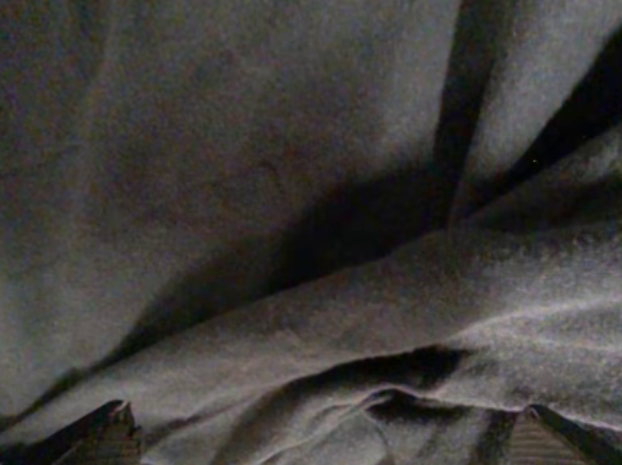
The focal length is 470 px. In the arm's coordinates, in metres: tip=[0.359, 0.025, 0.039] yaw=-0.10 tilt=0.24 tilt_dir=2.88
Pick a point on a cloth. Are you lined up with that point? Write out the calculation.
Cloth: pixel (336, 226)
Spot straight below the gripper: (348, 354)
Offset right in the image ≈ -0.008 m
Offset up in the image ≈ 0.027 m
Image right, in the arm's axes = (cos(yaw), sin(yaw)) = (cos(-0.10), sin(-0.10)) = (0.995, -0.100)
Image up, in the arm's axes = (-sin(yaw), cos(yaw)) = (0.100, 0.995)
Move = offset right · image right + offset up · image up = -0.008 · (0.995, -0.100) + 0.027 · (0.100, 0.995) = (-0.005, 0.028) m
Target = tip + move = (0.359, 0.025) + (-0.005, 0.028) = (0.354, 0.053) m
Distance to move = √((-0.005)² + 0.028²) = 0.028 m
Lined up (within 0.02 m)? 0.028 ≥ 0.02, so no
